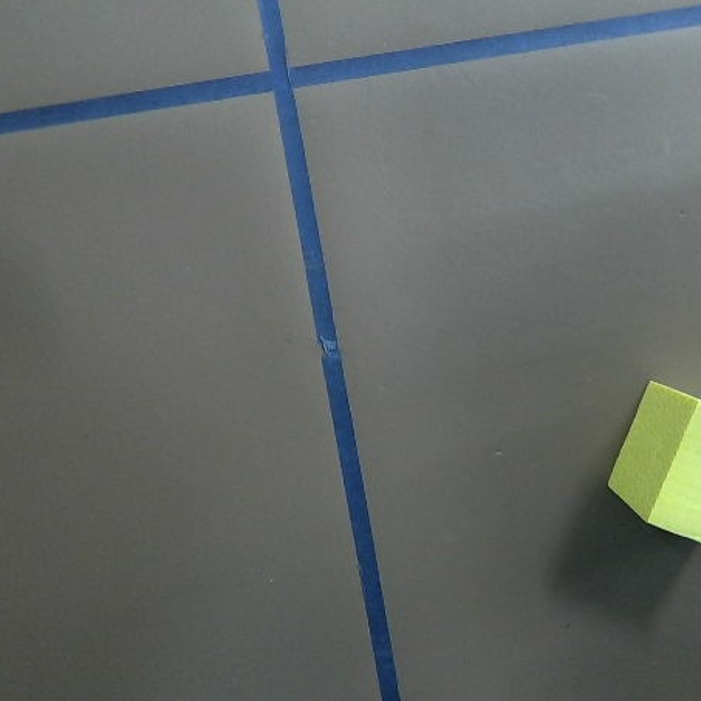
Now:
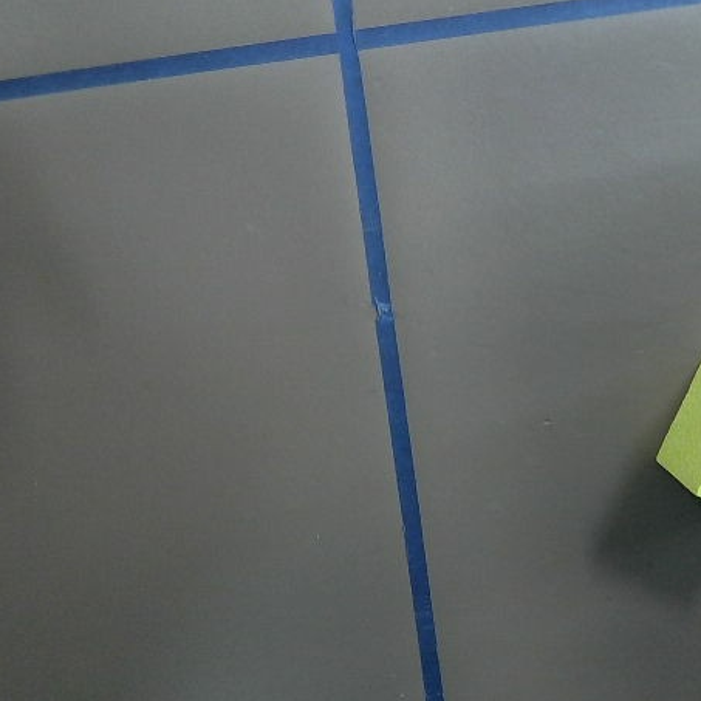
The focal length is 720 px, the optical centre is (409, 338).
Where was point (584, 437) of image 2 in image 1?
[535, 466]
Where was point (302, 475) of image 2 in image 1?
[253, 520]
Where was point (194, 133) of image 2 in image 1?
[127, 175]
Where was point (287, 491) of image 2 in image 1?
[237, 536]
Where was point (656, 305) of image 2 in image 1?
[601, 332]
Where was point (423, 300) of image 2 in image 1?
[369, 337]
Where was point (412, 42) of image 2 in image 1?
[347, 79]
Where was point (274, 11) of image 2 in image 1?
[206, 50]
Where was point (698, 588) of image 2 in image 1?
[655, 611]
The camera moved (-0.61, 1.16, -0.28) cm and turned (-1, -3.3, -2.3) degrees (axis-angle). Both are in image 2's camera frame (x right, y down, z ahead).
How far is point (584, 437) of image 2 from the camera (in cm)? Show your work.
Match in image 1: (535, 466)
Lens distortion: small
Without the rotation = (535, 466) rotated by (1, 3.3, 2.3) degrees = (573, 460)
Disparity in y = 460 - 437 = 23 px
Pixels from centre = 460 - 338 = 122 px
Depth = (focal length * move down - pixels from centre * move ahead) / disparity = (720 * 1.16 - 122 * (-0.28)) / 23 = (835.2 - (-34.16)) / 23 = 869.36 / 23 = 37.8 cm
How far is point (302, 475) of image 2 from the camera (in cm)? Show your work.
Match in image 1: (253, 520)
Lens distortion: small
Without the rotation = (253, 520) rotated by (1, 3.3, 2.3) degrees = (290, 499)
Disparity in y = 499 - 475 = 24 px
Pixels from centre = 499 - 338 = 161 px
Depth = (focal length * move down - pixels from centre * move ahead) / disparity = (720 * 1.16 - 161 * (-0.28)) / 24 = (835.2 - (-45.08)) / 24 = 880.28 / 24 = 36.7 cm
